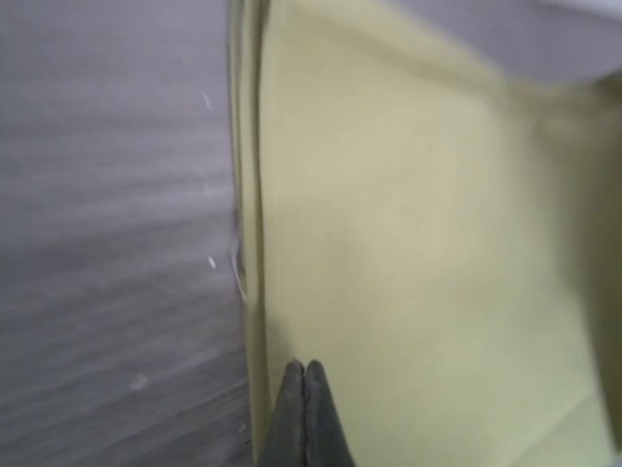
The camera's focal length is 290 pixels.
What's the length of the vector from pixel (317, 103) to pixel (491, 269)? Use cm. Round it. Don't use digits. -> ten centimetres
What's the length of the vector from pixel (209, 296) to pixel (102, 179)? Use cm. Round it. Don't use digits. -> five centimetres
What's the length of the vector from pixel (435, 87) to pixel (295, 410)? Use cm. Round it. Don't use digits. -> fourteen centimetres
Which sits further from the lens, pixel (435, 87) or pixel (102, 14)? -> pixel (435, 87)
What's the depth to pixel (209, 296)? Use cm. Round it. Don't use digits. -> eleven centimetres
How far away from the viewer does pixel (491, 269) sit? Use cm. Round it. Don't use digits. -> thirteen centimetres
